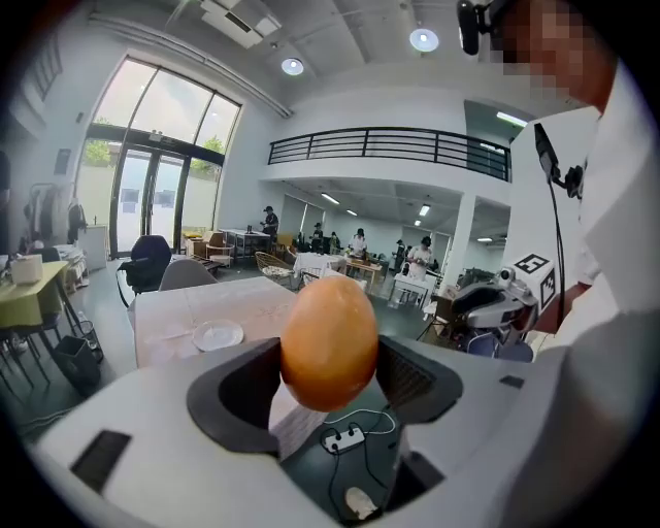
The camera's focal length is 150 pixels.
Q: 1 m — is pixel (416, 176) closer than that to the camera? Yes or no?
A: No
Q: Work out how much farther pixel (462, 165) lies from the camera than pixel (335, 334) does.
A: Pixel (462, 165) is farther by 2.15 m.
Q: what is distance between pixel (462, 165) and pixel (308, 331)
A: roughly 3.95 m
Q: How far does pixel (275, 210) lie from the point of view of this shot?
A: Approximately 5.34 m.
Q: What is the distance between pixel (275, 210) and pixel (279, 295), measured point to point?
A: Somewhere around 5.31 m.
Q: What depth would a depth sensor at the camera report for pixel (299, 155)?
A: It's roughly 3.87 m from the lens.
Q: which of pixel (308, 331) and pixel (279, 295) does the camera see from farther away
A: That would be pixel (279, 295).
